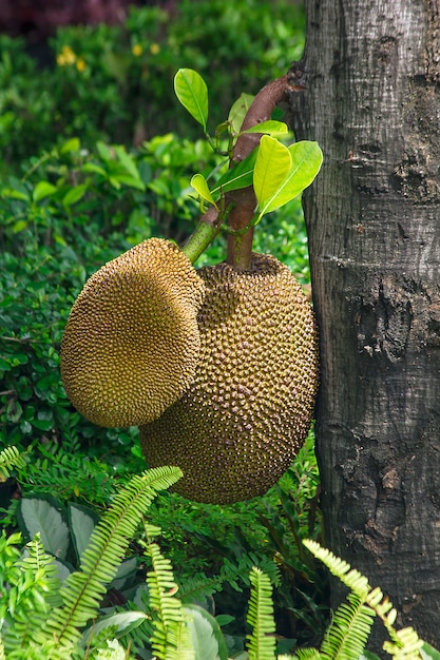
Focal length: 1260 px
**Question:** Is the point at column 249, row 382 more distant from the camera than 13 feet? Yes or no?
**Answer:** No.

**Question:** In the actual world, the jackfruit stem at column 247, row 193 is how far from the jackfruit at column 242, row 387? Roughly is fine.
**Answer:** 1 foot.

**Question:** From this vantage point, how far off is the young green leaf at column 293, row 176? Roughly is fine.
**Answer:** 6 feet.

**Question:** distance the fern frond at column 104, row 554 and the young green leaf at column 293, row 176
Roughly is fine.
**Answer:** 2 feet.

